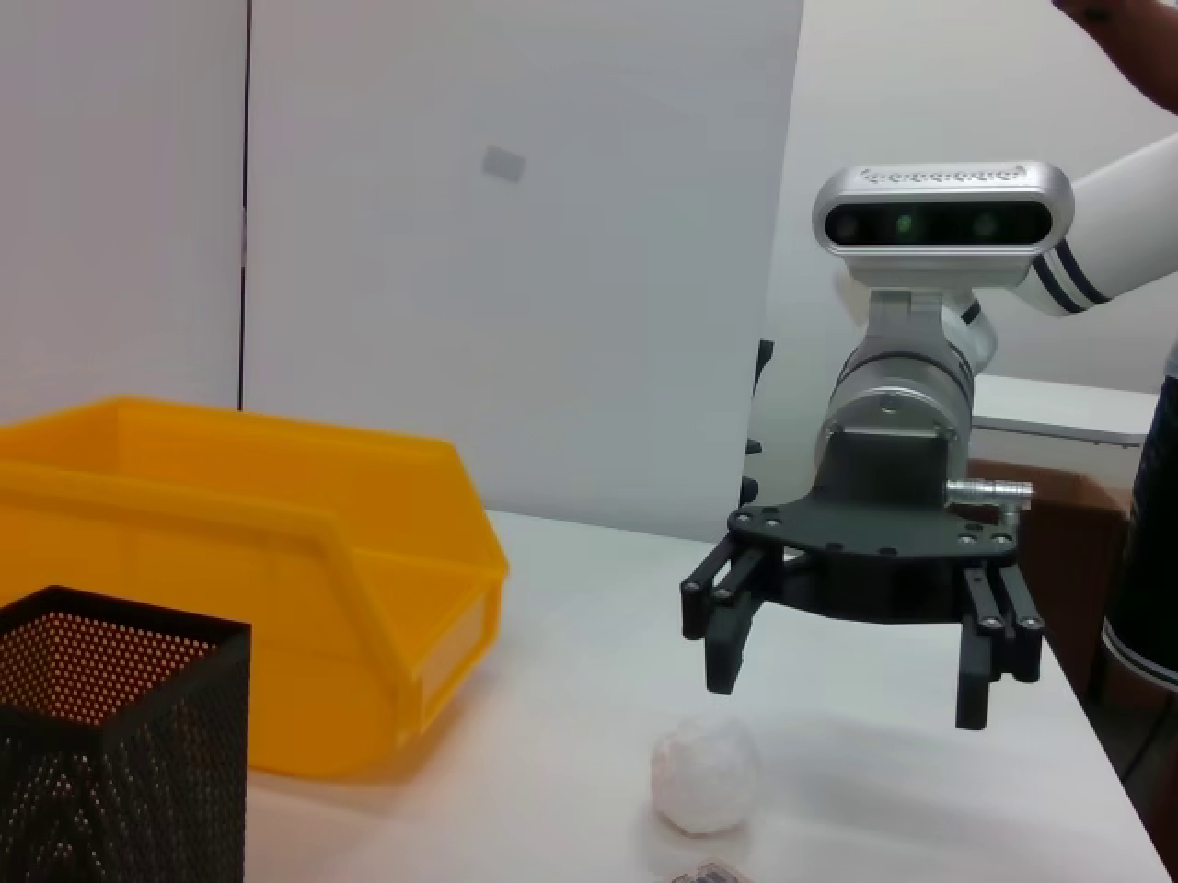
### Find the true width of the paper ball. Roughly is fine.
4 cm

